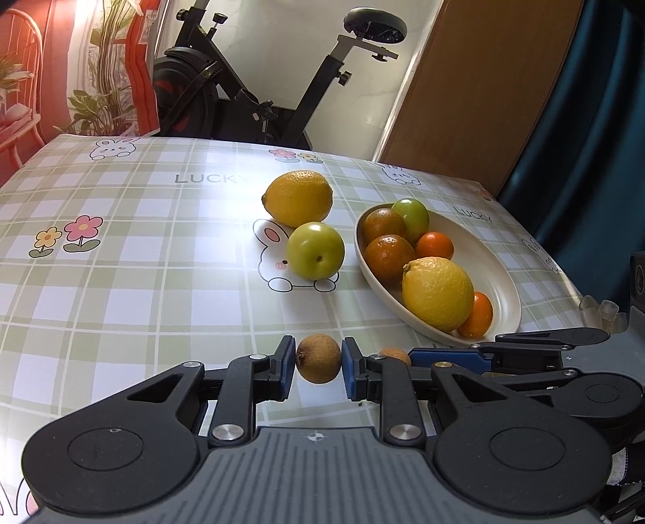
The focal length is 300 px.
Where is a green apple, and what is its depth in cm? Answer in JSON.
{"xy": [314, 248], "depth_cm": 22.0}
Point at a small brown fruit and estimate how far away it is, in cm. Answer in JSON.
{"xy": [319, 352], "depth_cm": 13.6}
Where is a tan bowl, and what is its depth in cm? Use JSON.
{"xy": [491, 279], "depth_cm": 30.3}
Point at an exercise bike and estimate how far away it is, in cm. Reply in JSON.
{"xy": [189, 73], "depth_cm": 85.5}
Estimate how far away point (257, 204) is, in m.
0.304
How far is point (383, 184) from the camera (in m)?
0.427
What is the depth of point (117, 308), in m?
0.175
